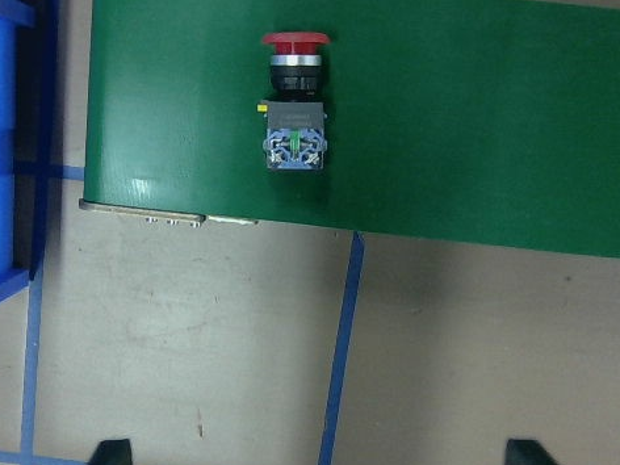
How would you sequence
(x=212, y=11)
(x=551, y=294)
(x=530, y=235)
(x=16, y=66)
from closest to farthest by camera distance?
1. (x=212, y=11)
2. (x=530, y=235)
3. (x=16, y=66)
4. (x=551, y=294)

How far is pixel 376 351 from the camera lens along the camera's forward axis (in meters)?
0.475

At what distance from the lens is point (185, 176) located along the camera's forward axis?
378mm

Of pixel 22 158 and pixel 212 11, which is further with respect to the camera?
pixel 22 158

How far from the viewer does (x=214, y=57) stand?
367 mm

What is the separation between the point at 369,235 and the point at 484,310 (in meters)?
0.105

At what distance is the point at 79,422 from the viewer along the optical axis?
477 mm

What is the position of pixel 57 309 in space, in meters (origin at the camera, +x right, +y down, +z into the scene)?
(-0.195, 0.059, 0.461)

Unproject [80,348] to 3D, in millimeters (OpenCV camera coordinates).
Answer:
(-179, 91, 467)

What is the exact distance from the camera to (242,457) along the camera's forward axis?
0.487m

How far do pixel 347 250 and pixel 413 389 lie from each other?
4.85 inches

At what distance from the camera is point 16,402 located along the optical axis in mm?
473

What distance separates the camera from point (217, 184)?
38.0cm

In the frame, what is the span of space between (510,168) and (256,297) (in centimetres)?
20.3

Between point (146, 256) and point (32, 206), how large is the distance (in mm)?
93

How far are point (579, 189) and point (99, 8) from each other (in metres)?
0.314

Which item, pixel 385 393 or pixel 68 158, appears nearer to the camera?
pixel 68 158

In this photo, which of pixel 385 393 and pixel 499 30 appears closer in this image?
pixel 499 30

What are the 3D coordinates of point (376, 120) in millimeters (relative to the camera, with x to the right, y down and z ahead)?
(41, -69, 377)

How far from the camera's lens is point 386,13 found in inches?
14.42

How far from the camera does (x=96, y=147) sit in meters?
0.374

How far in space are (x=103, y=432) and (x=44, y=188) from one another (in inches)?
7.85

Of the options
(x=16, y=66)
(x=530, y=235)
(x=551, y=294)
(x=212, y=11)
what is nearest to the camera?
(x=212, y=11)
